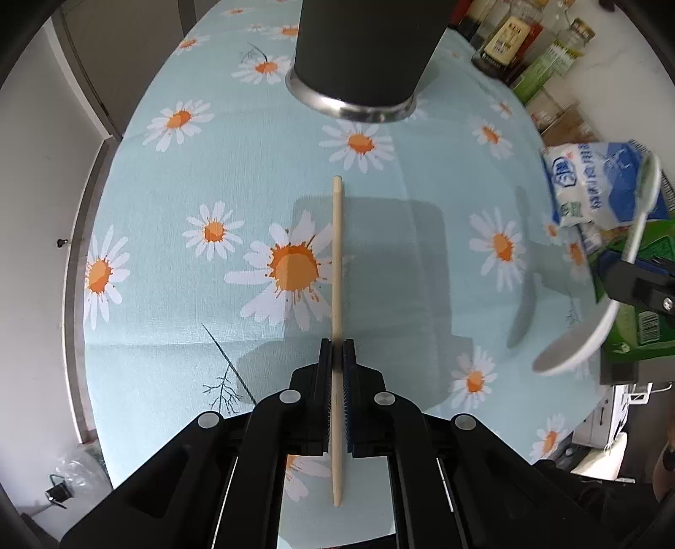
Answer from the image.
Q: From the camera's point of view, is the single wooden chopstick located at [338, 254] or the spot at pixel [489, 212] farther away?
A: That's the spot at pixel [489, 212].
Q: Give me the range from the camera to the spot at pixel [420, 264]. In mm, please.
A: It's roughly 155 millimetres from the lens.
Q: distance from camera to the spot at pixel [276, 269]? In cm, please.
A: 14 centimetres from the camera.
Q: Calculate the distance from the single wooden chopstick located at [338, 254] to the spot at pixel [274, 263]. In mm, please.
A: The distance is about 36 millimetres.
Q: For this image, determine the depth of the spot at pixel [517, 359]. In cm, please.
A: Looks like 15 centimetres.
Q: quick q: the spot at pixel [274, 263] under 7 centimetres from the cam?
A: no
